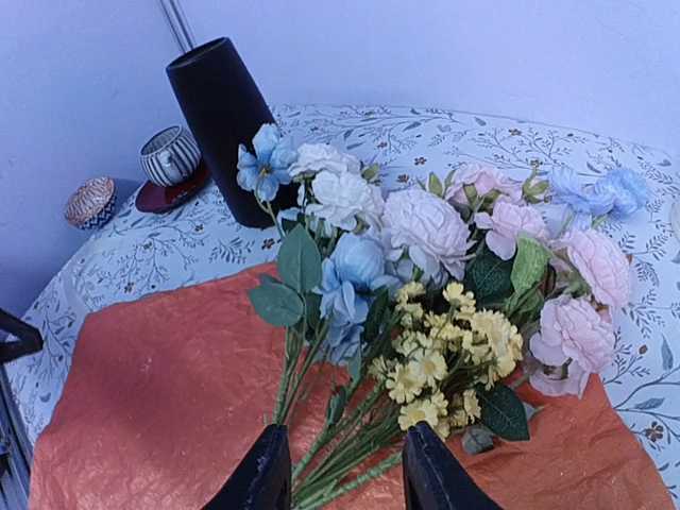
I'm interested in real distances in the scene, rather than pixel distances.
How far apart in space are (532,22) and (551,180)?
0.778ft

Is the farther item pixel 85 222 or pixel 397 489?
pixel 85 222

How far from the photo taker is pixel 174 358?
324 millimetres

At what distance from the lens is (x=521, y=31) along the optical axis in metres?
0.361

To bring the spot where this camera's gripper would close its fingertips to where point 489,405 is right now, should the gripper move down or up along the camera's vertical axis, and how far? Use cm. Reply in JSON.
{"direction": "down", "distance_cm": 4.7}

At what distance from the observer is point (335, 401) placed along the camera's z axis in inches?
8.75

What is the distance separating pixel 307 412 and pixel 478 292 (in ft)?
0.521

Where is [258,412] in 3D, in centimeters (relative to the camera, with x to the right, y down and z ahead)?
(-6.7, 12.9, 26.8)

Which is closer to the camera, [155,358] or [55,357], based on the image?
[155,358]

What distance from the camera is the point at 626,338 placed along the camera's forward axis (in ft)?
0.732

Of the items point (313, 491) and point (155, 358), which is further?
point (155, 358)

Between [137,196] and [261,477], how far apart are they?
609 millimetres

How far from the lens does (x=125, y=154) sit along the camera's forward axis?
634 mm

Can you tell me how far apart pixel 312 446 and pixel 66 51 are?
2.406 feet

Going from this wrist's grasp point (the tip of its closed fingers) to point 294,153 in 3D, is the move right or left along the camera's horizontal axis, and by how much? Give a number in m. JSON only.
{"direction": "left", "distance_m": 0.046}

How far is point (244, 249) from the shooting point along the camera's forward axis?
16.19 inches

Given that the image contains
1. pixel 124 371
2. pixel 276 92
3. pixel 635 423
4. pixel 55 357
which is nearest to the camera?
pixel 635 423

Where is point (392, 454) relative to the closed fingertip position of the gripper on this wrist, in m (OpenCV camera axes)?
(0.032, 0.078, 0.114)

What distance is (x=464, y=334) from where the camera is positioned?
0.198 meters

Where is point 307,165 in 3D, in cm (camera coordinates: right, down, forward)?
(-3.1, -8.0, 32.5)

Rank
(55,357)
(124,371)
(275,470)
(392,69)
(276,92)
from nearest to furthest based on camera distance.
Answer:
1. (275,470)
2. (124,371)
3. (55,357)
4. (392,69)
5. (276,92)

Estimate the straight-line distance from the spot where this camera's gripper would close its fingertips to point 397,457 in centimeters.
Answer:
13.8

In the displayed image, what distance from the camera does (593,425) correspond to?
0.188m

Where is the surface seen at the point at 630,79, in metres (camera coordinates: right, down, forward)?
(0.361, -0.217, 0.315)

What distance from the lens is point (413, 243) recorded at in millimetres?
257

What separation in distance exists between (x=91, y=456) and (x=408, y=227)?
369 millimetres

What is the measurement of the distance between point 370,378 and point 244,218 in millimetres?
249
